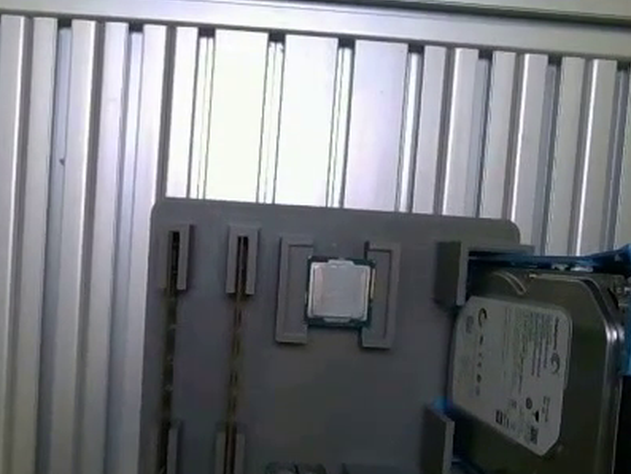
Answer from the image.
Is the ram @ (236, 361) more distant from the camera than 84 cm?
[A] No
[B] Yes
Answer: A
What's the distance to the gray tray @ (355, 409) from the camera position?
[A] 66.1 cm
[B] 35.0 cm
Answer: B
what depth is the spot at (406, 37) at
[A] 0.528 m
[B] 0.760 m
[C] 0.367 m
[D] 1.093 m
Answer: C
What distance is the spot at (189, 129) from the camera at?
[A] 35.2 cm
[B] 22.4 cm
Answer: A
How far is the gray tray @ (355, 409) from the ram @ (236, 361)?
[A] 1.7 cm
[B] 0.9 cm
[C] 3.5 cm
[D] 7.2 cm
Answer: D
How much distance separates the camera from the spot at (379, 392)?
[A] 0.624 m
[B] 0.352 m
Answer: B
